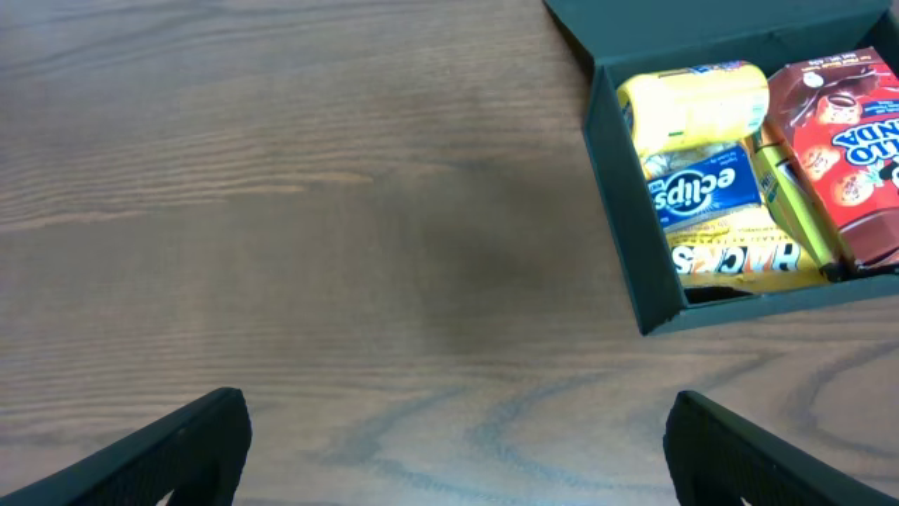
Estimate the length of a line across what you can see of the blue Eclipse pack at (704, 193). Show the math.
Actual span ≈ 4.1 cm
Edge pixels: (695, 163), (712, 218)
Apparent span = √((712 - 695)² + (218 - 163)²) = 58 px
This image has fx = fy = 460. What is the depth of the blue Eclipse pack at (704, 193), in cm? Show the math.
Depth = focal length · actual span / apparent span = 460 · 4.1 / 58 = 32.5 cm
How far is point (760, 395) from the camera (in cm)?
30.6
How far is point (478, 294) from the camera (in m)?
0.355
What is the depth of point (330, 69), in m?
0.450
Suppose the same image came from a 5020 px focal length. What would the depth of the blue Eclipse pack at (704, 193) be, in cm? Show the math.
Depth = focal length · actual span / apparent span = 5020 · 4.1 / 58 = 354.9 cm
